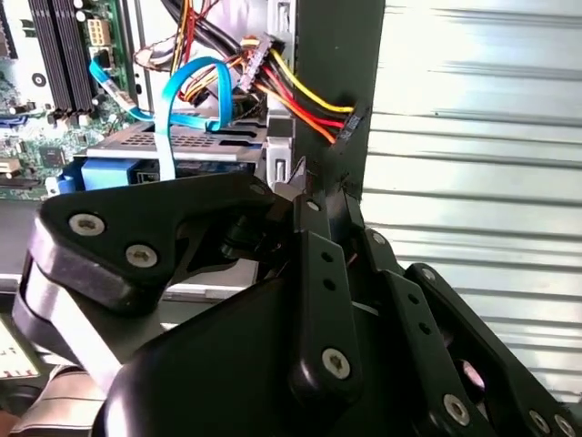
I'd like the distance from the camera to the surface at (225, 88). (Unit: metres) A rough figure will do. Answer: 0.22 m.
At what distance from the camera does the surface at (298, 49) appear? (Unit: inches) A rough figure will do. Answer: 6 in.
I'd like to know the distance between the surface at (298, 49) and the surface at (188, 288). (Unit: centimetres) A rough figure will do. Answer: 15 cm.
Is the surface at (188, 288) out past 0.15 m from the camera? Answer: Yes.
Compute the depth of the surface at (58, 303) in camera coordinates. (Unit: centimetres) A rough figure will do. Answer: 7 cm.
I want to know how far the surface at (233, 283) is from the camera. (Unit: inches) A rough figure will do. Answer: 9 in.
